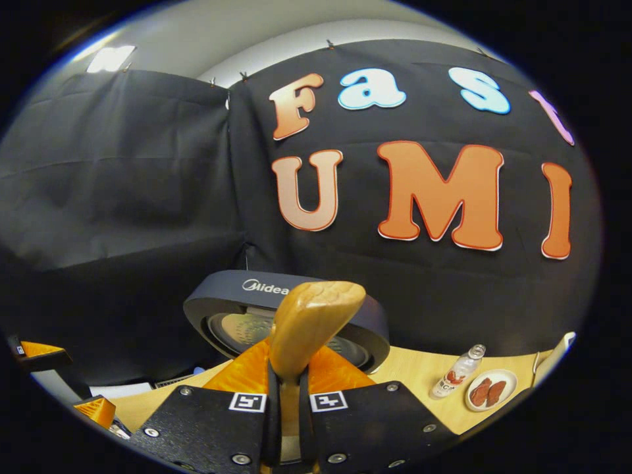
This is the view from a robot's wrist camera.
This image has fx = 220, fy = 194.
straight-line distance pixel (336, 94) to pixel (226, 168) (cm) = 56
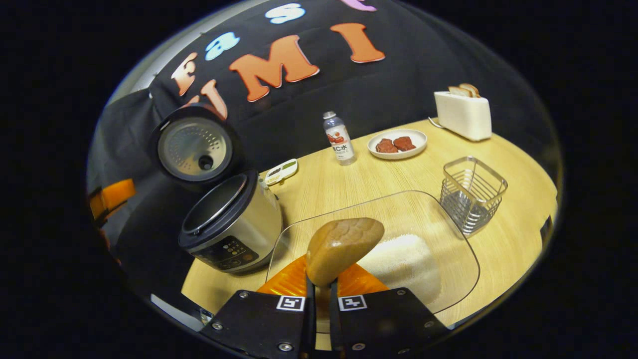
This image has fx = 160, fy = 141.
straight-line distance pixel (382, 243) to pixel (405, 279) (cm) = 8
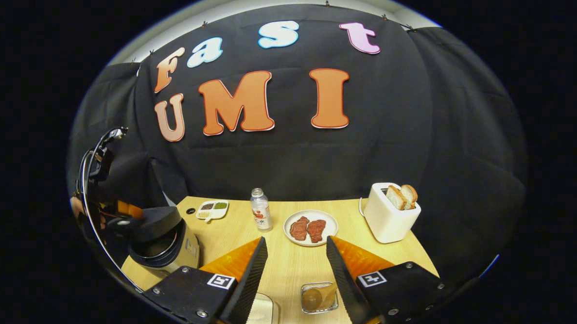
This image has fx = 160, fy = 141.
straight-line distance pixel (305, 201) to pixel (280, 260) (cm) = 40
